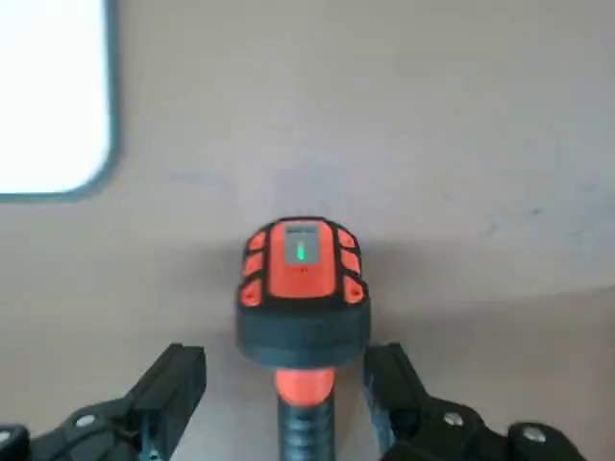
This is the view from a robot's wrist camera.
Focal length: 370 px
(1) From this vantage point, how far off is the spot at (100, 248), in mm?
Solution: Approx. 264 millimeters
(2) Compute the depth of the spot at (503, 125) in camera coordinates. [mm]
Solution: Approx. 258 millimeters
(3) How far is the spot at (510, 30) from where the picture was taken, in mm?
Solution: Approx. 254 millimeters
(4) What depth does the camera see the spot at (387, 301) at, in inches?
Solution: Approx. 10.5 inches
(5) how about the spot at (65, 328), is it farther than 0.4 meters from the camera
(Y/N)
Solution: N
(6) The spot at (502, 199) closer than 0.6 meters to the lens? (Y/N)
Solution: Y
